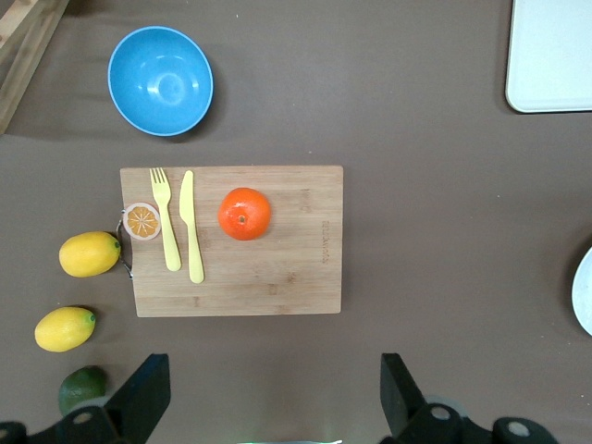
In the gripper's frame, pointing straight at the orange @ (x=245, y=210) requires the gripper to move up.
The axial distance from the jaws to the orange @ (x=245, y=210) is 0.332 m.
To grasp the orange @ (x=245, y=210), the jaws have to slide left.
